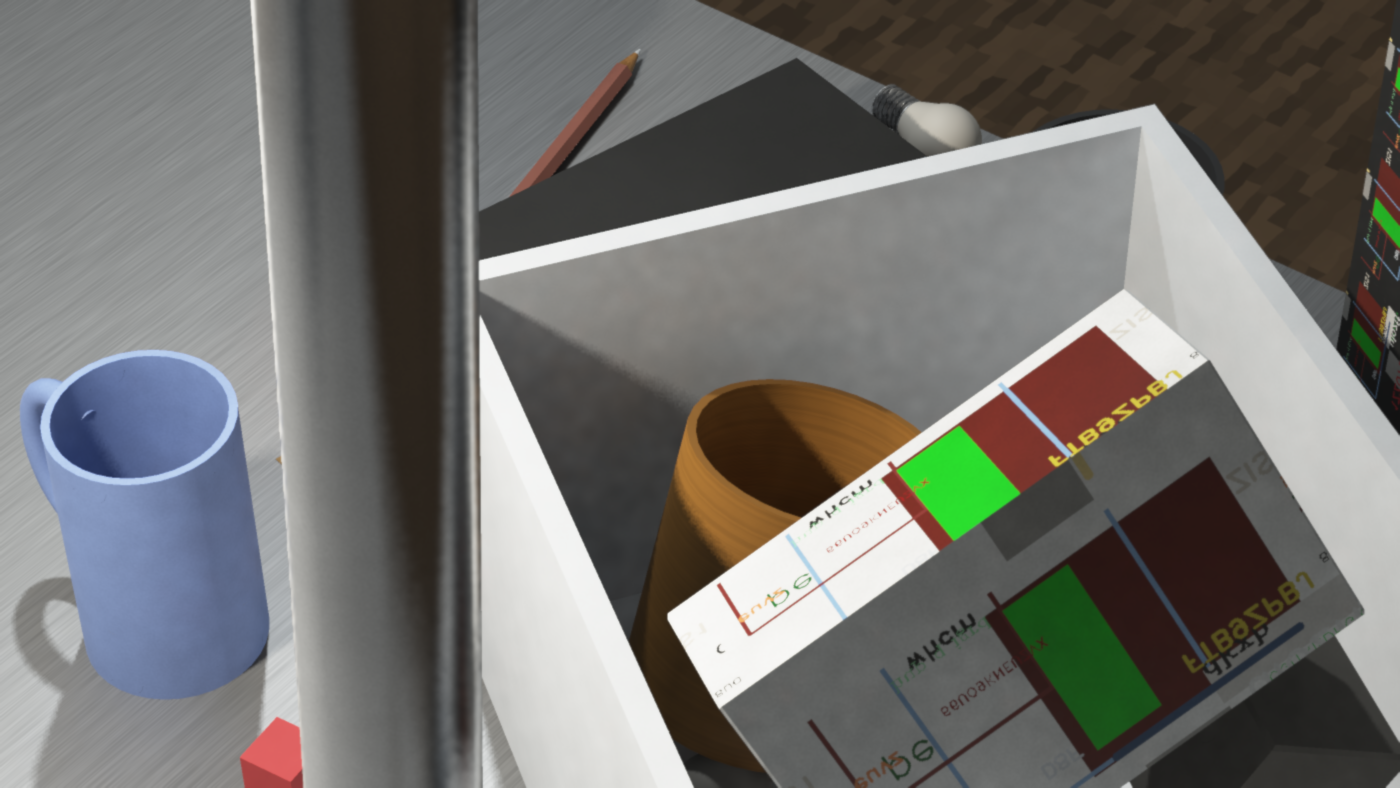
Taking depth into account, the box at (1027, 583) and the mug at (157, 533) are 351 mm apart.
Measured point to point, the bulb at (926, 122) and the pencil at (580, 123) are 149 mm apart.
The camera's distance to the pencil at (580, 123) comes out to 1358 mm.
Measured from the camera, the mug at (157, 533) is 1077 mm away.
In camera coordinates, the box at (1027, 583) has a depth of 854 mm.
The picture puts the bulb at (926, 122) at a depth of 1325 mm.
